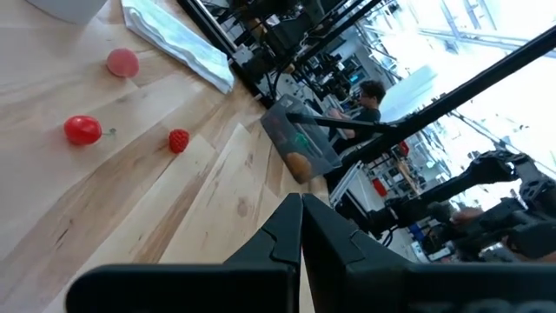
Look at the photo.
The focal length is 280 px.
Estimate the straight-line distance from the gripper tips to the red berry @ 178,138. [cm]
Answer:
The Euclidean distance from the gripper fingertips to the red berry @ 178,138 is 25.5 centimeters.
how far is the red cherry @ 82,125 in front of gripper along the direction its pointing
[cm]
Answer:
Counting only the direction the gripper points, the red cherry @ 82,125 is ahead of the jaw tips by 12.2 centimeters.
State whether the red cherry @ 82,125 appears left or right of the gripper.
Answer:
Horizontally, the red cherry @ 82,125 is offset from the gripper to the left.
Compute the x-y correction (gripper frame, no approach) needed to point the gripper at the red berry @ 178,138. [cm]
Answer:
The in-plane displacement from the gripper axis to the red berry @ 178,138 amounts to 12.8 centimeters left and 3.4 centimeters down.
